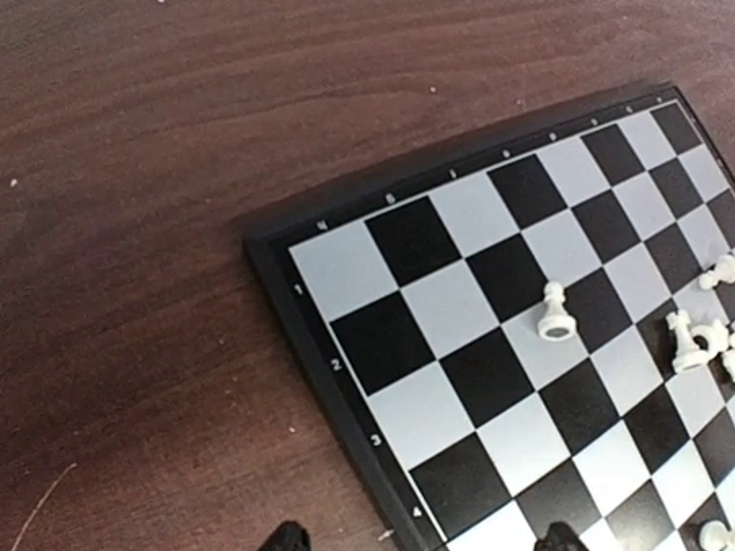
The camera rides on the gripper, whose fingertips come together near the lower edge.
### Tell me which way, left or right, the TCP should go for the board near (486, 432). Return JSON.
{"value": "right"}

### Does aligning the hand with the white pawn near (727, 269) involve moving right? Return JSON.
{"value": true}

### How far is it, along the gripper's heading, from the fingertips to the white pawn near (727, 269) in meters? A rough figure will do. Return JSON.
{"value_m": 0.18}

